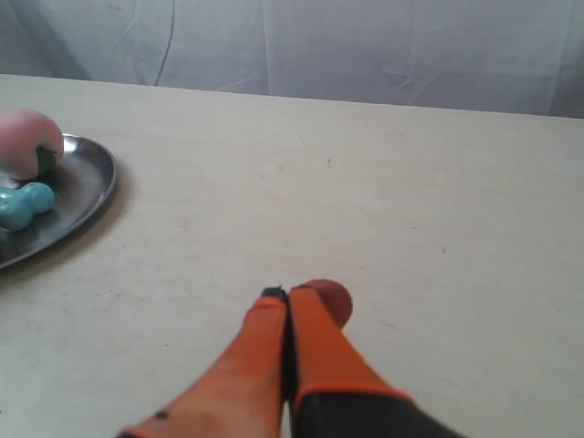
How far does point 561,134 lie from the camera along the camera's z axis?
580 mm

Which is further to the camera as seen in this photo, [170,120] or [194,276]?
[170,120]

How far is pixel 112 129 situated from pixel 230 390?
0.606 meters

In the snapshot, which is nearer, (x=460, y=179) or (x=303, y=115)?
(x=460, y=179)

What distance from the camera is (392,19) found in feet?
2.284

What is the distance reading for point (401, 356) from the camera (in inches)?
12.61

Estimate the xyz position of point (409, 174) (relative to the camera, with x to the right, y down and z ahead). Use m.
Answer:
(0.134, -0.028, 0.510)

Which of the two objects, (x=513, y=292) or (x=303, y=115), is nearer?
(x=513, y=292)

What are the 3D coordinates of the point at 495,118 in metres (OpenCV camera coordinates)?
(0.280, -0.111, 0.622)

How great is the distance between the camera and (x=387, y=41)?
0.719 metres

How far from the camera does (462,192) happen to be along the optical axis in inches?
18.91

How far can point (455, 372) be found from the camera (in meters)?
0.309

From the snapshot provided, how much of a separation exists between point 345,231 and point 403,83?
418 mm

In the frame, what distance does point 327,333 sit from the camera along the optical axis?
9.1 cm

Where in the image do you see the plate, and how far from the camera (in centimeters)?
[88, 179], 50.7 centimeters

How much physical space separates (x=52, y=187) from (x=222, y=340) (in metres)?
0.291

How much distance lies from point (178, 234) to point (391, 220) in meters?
0.208

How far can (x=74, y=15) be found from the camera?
2.777 ft
